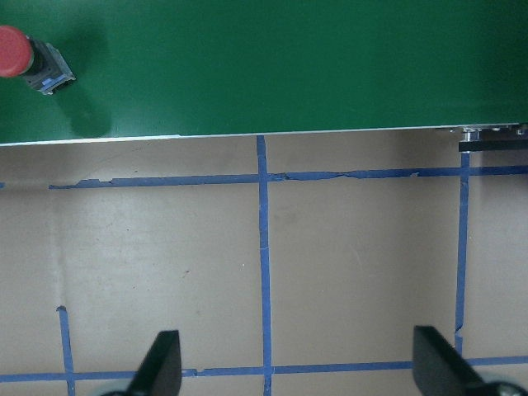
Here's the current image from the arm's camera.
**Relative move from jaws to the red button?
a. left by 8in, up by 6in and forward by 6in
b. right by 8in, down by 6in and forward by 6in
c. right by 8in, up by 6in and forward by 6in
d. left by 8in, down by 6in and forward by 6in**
a

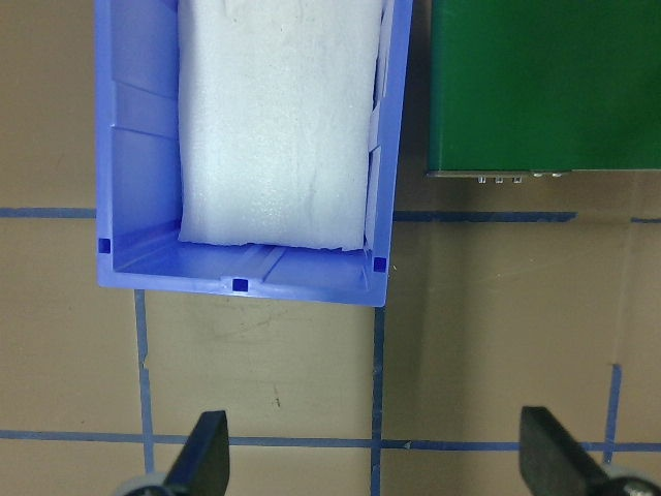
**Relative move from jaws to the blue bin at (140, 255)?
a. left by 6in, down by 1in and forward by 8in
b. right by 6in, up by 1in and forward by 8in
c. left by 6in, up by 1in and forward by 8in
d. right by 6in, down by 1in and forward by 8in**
c

